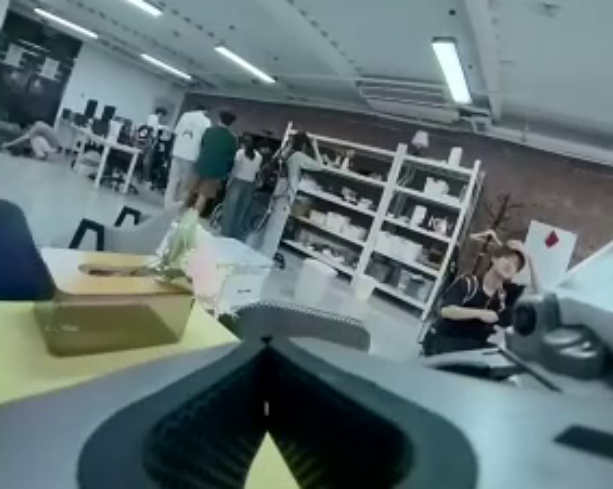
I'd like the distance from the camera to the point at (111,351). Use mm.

400

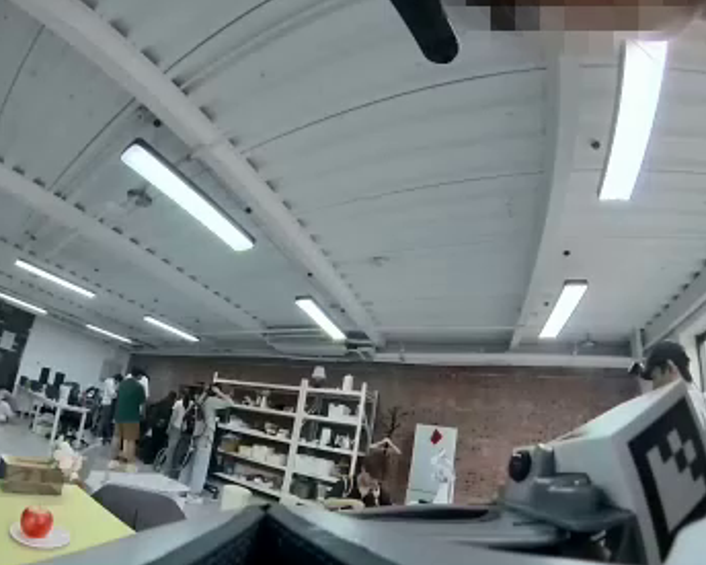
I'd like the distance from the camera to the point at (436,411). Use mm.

4468

